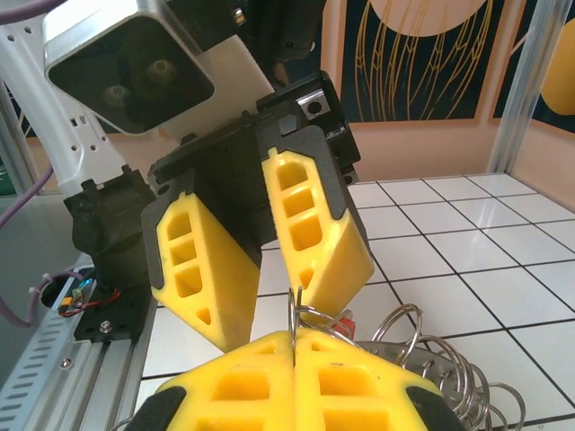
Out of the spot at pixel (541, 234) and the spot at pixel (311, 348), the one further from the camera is the spot at pixel (541, 234).
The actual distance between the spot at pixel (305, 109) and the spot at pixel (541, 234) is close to 58.0 centimeters.
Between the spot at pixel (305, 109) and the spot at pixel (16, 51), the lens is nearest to the spot at pixel (305, 109).
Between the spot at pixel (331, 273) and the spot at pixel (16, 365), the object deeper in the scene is the spot at pixel (16, 365).
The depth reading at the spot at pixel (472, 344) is 38.3 centimeters.
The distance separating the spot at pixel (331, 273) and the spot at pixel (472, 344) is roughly 35.1 centimeters.
